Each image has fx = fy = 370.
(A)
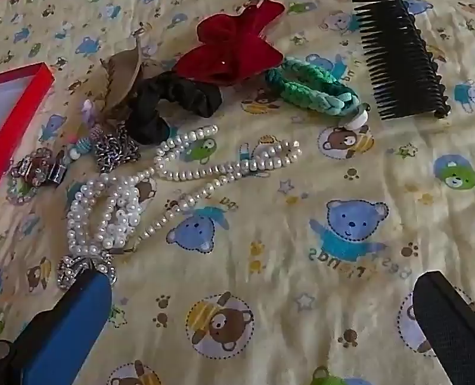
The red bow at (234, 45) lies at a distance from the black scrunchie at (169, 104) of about 2.7 inches.
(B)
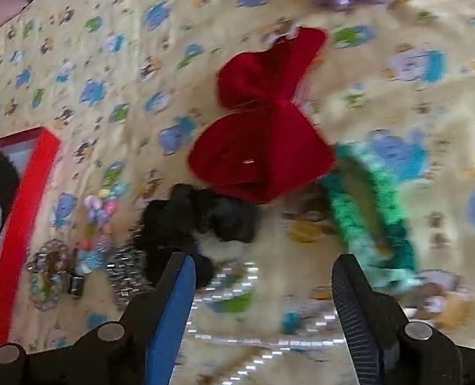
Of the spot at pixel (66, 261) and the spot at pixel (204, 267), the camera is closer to the spot at pixel (204, 267).
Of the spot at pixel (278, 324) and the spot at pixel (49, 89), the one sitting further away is the spot at pixel (49, 89).
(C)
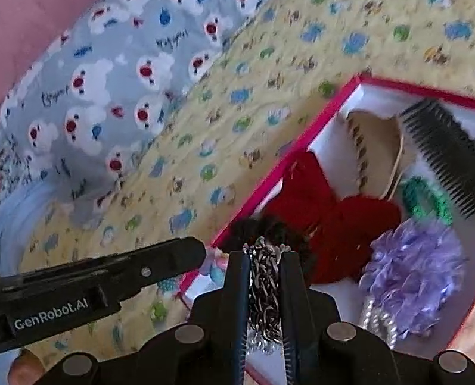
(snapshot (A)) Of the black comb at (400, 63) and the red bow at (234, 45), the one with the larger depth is the red bow.
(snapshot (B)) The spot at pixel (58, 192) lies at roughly 12.6 inches from the camera.
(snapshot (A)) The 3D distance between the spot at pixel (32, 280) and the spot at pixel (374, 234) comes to 8.5 inches.
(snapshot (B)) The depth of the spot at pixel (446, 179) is 5.9 inches.
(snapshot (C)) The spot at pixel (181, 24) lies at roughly 21.5 inches from the camera.
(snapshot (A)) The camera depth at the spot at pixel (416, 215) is 6.1 inches.
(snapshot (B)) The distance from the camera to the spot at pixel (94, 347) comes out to 2.9 inches.
